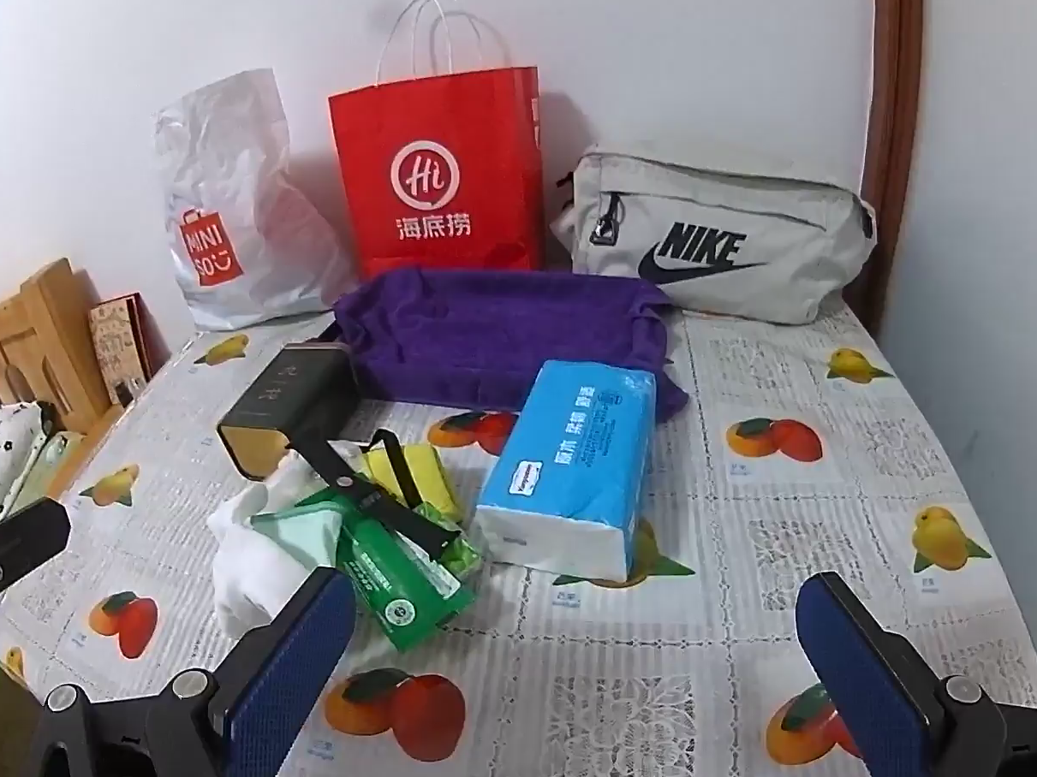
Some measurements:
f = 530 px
Could the robot's hand less easily wrap fully around the blue tissue pack than around the grey Nike bag seen at [724, 228]?
no
Would it be wrong to call the grey Nike bag seen at [724, 228] the smaller one compared with the blue tissue pack?
yes
Pulling the grey Nike bag seen at [724, 228] toward the side edge of the photo it's farthest from: left or right?
left
